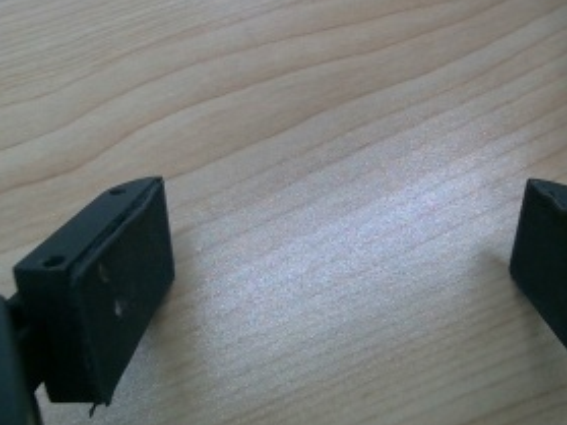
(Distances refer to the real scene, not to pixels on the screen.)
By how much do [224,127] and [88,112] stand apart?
1.51 inches

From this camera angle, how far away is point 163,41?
13.6cm

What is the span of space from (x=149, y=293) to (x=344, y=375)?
44mm

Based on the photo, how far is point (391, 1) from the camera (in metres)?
0.140

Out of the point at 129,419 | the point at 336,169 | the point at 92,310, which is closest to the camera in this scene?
the point at 92,310

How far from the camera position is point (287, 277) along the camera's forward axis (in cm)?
10.4

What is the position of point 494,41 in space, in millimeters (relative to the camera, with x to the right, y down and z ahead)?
(66, -53, 132)

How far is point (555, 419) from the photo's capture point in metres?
0.088

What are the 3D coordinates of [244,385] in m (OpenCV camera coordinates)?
(-0.008, 0.037, 0.094)

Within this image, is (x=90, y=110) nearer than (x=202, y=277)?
No

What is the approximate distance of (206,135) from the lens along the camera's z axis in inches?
4.77

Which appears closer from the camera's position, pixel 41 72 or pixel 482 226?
pixel 482 226

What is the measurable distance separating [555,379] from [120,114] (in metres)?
0.126

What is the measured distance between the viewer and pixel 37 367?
0.223 feet

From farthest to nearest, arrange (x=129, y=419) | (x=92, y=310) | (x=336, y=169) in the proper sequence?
(x=336, y=169)
(x=129, y=419)
(x=92, y=310)

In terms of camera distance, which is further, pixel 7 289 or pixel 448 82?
pixel 448 82

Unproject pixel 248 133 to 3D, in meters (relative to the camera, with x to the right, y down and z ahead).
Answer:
(-0.009, -0.022, 0.121)

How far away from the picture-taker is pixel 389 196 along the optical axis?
0.111 metres

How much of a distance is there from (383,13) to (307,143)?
2.16 inches

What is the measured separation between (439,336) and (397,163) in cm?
4.5

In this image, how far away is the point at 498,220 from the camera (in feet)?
0.352

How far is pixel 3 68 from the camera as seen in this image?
5.26 inches
